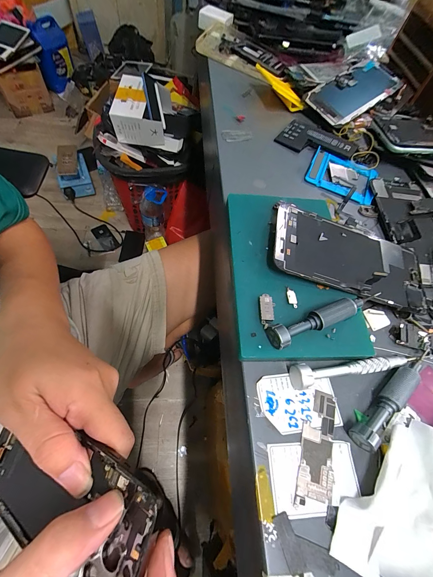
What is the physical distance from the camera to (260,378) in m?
0.19

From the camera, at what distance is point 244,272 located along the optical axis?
0.22 metres

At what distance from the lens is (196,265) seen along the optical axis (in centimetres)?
46.8

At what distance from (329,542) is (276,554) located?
1.33 inches

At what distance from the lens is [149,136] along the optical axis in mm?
756

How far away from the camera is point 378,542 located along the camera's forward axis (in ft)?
0.50

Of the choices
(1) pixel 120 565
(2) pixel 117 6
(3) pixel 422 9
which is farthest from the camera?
(2) pixel 117 6

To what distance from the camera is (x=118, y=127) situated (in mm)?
750

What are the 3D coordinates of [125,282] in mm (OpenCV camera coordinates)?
(-159, -9, 433)

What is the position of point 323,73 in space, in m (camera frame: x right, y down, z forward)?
(0.159, -0.321, 0.378)

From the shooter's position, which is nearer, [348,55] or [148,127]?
[348,55]

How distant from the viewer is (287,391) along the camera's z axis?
0.19 m

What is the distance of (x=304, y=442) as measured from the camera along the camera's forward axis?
17.6cm

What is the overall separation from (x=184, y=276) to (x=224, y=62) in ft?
1.18

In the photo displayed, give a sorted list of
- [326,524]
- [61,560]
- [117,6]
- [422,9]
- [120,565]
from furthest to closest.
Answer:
[117,6] → [422,9] → [326,524] → [120,565] → [61,560]

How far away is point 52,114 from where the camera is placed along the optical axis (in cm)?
138.8

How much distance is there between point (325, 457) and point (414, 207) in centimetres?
28.2

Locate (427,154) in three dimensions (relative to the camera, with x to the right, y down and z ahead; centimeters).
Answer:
(26.3, -16.8, 31.8)

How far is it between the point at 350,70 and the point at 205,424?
35.69 inches

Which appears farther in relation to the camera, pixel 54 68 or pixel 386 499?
pixel 54 68

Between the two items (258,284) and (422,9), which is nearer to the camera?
(258,284)

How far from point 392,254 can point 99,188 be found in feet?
4.15

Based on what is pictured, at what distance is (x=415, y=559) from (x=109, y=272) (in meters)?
0.47
